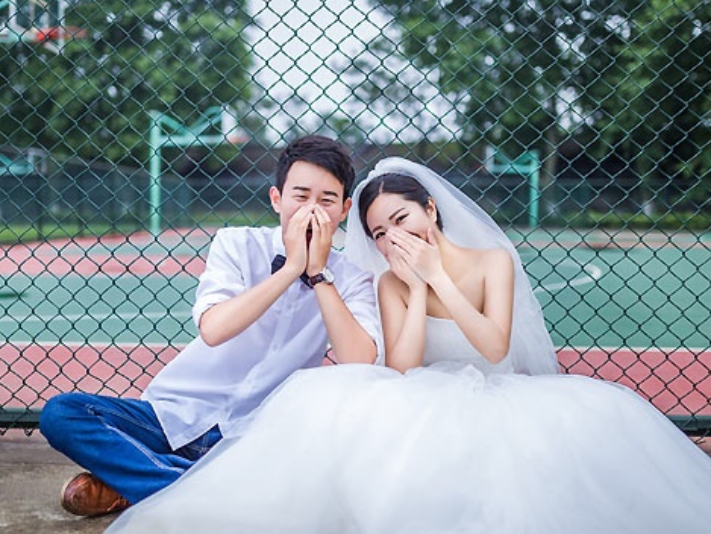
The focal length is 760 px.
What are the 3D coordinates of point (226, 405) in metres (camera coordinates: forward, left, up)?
(2.24, 0.38, -0.41)

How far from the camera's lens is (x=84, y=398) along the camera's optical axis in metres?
2.17

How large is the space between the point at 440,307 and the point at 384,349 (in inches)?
7.9

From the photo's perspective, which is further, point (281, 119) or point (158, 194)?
point (281, 119)

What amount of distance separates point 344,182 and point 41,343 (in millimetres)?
3403

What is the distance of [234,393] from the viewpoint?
2.25 metres

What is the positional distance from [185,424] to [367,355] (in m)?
0.59

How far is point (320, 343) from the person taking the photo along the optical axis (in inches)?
91.4

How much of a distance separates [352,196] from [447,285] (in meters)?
0.44

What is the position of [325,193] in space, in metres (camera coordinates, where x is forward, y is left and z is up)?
(2.14, 0.09, 0.21)

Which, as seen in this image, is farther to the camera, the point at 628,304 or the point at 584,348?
the point at 628,304

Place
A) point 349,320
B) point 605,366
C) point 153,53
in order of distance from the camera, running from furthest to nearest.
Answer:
point 153,53 > point 605,366 > point 349,320

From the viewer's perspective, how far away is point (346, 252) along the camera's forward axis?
2351mm

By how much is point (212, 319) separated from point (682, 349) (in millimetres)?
3793

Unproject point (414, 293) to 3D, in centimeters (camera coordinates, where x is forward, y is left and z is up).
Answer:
(208, -16, -7)

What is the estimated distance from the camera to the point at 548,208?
22.4 meters

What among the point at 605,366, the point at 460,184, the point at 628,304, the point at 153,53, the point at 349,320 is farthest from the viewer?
the point at 153,53

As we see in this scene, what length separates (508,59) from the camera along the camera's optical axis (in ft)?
74.9

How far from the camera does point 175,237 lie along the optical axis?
21.0 m

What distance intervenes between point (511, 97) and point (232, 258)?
24.2m

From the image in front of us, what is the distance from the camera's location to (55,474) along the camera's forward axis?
255cm

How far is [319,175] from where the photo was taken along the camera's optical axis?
2132 millimetres

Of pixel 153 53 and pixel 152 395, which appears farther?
pixel 153 53
